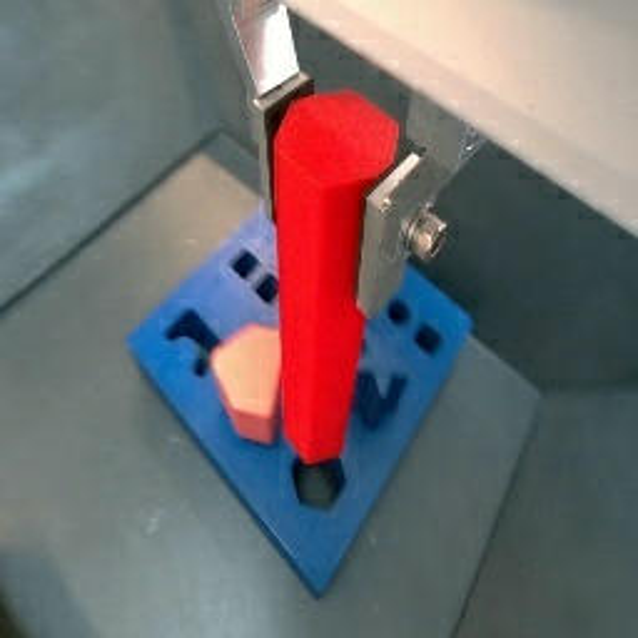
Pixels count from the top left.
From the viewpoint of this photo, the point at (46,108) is 422 mm away.
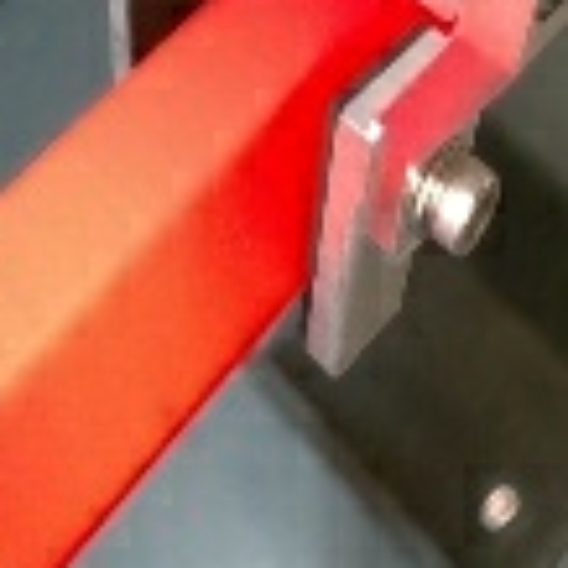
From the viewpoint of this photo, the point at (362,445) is 307 mm away.
